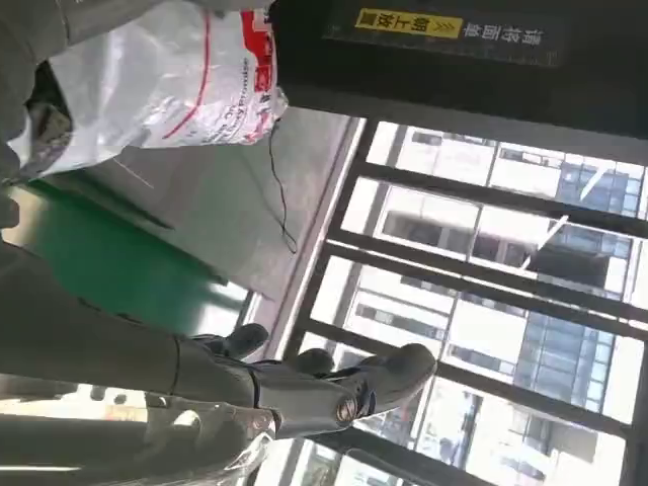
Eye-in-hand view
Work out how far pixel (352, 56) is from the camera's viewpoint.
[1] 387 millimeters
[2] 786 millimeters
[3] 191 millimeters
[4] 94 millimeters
[1] 387 millimeters
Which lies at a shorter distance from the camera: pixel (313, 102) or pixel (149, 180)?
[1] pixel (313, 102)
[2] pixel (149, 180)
[2] pixel (149, 180)
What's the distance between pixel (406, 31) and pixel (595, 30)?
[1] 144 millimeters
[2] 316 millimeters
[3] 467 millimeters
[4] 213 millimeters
[1] 144 millimeters
